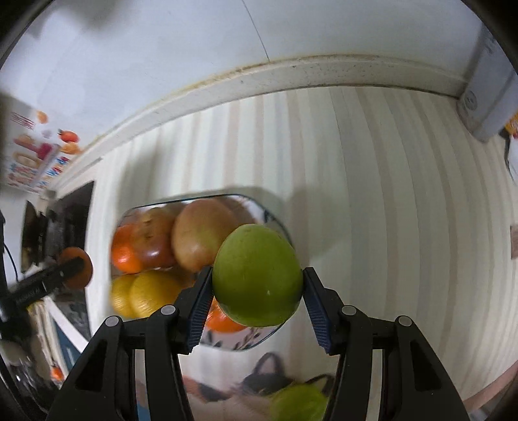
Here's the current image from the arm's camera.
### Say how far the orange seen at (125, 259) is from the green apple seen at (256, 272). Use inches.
7.5 in or so.

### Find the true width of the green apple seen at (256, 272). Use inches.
1.9 in wide.

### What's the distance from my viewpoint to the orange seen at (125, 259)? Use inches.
Depth: 7.8 in.

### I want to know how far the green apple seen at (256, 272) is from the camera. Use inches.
Estimated at 3.7 in.

